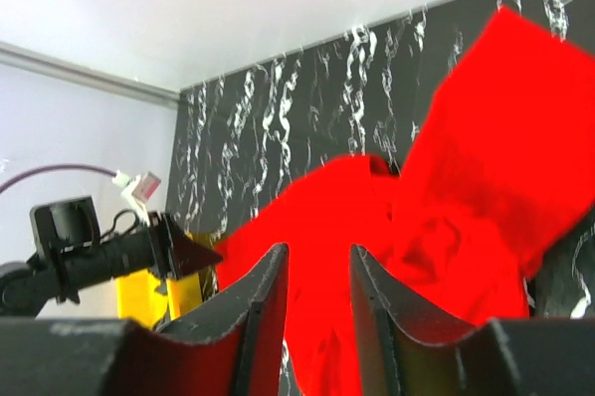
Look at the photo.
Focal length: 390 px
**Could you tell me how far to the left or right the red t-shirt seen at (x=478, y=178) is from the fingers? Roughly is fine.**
right: 0.13 m

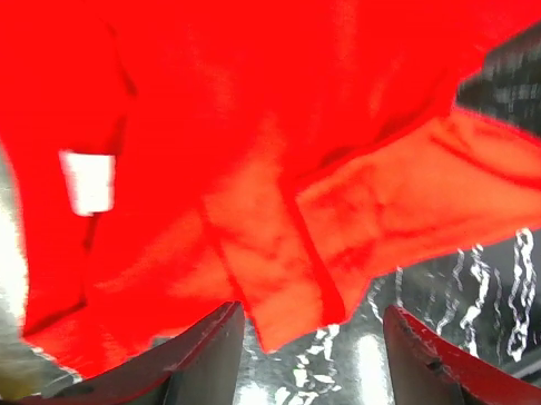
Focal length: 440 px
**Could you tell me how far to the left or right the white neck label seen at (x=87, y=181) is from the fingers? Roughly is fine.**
left: 0.10 m

